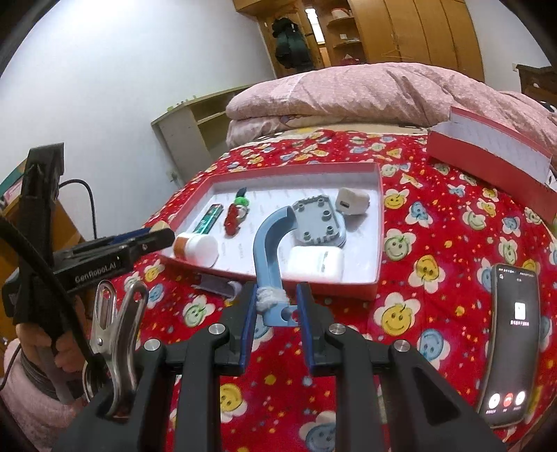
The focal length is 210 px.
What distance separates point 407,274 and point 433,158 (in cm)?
27.7

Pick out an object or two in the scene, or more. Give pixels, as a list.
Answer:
- pink sleeve (31, 406)

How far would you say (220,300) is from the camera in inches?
8.51

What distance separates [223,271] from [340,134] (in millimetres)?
429

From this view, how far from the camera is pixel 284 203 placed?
0.291m

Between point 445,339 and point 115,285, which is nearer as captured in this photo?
point 445,339

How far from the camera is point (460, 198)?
19.4 centimetres

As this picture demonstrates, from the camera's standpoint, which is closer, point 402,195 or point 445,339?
point 445,339

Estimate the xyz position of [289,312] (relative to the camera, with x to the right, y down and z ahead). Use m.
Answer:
(0.006, 0.042, 0.110)

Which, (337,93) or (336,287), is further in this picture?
(337,93)

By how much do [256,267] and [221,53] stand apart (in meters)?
2.600

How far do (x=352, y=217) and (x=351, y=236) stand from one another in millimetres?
29

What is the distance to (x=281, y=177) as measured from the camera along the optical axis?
12.31 inches

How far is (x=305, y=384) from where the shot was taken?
0.137m

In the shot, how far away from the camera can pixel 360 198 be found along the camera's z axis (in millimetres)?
211

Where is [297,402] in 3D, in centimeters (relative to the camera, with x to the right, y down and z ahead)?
(1.5, 13.0, 12.8)

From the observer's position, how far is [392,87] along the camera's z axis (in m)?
0.493

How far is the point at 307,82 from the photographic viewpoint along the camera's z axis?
662mm
